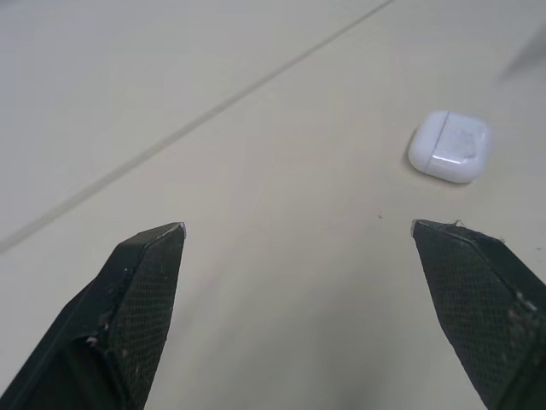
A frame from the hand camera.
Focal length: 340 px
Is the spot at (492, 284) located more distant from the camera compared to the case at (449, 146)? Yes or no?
No.
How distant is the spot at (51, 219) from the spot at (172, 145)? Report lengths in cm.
Just about 10.0 centimeters.
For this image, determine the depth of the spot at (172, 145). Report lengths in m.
The depth is 0.264 meters.
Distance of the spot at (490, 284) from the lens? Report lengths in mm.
It's 66 millimeters away.
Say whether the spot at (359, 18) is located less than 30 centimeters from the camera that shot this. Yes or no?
No.
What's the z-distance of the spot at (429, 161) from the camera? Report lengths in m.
Close to 0.208 meters.
